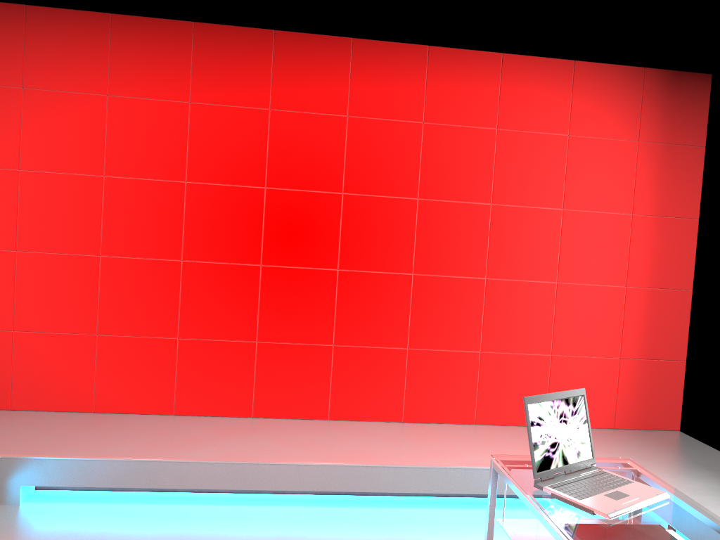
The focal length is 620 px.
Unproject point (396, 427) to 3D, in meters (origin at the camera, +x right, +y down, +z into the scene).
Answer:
(0.24, 1.03, 4.08)

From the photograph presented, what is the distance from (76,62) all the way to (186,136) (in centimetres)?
79

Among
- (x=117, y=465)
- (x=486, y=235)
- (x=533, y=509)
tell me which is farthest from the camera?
(x=486, y=235)

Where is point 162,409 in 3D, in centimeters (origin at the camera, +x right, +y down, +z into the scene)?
(-127, 90, 401)

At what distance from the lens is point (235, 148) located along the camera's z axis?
3.97m

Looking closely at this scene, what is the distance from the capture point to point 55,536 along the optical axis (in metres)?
2.88

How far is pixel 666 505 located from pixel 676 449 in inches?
91.6

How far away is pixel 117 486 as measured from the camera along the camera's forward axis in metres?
3.22

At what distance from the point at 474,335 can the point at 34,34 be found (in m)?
3.36

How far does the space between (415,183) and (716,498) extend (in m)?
2.45

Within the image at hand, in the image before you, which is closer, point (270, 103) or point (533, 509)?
point (533, 509)

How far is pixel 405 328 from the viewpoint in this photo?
13.6ft

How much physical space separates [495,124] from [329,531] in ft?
8.89

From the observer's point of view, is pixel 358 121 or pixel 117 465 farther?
pixel 358 121

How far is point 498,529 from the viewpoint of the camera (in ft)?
10.6

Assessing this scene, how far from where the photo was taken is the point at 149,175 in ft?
12.9

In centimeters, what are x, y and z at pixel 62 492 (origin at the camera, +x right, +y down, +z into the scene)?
(-160, 120, 335)

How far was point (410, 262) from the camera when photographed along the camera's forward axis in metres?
4.13

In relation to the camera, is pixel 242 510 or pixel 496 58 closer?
pixel 242 510

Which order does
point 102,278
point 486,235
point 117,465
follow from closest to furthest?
point 117,465 → point 102,278 → point 486,235

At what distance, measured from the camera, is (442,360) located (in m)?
4.20

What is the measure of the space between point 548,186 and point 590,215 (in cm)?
35

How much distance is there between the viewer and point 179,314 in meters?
3.99
